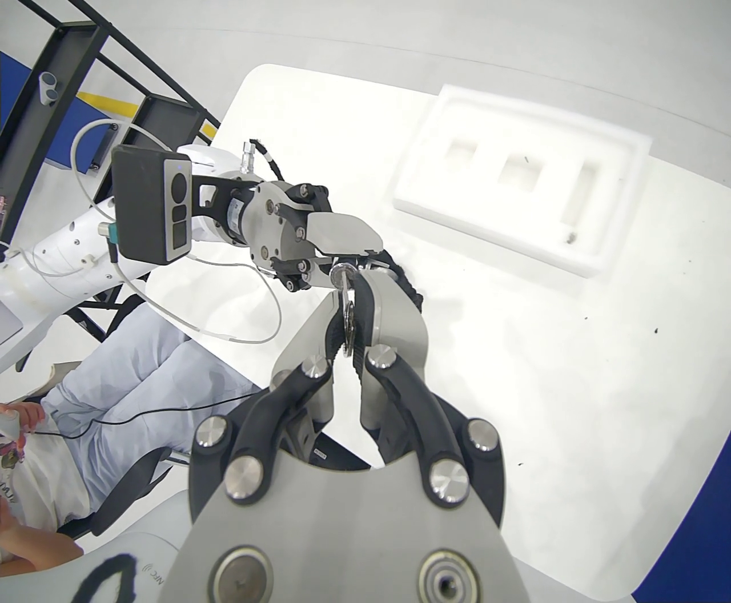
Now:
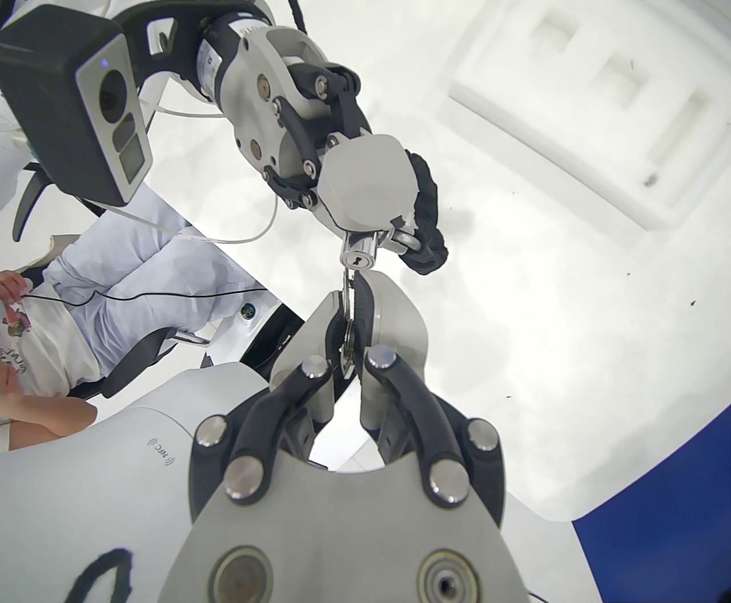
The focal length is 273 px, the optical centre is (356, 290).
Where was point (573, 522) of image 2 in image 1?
[632, 594]
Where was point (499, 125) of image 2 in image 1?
[438, 221]
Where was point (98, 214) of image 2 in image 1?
[101, 340]
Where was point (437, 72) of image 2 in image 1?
[384, 192]
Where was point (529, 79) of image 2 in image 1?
[451, 185]
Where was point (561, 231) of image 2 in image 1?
[514, 292]
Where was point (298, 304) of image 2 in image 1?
hidden
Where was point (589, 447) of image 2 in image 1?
[618, 503]
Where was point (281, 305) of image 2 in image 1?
hidden
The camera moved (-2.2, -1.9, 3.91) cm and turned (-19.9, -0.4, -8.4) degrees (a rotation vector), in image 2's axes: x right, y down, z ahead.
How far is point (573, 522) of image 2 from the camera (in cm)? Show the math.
Same point in image 1: (632, 594)
Lens distortion: too large to triangulate
Estimated depth ≈ 39.0 cm
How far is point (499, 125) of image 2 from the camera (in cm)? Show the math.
Same point in image 1: (438, 221)
Lens distortion: too large to triangulate
Estimated depth ≈ 32.3 cm
